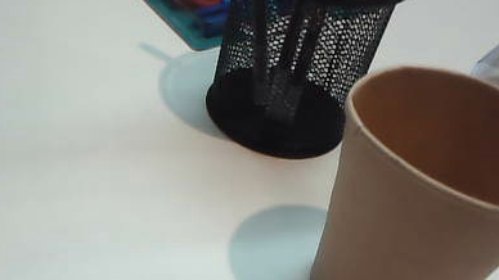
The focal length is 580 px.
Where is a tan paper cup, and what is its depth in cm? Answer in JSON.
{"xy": [452, 171], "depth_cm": 23.8}
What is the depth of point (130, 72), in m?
0.36
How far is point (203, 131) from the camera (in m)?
0.32
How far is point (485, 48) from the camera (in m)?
0.44
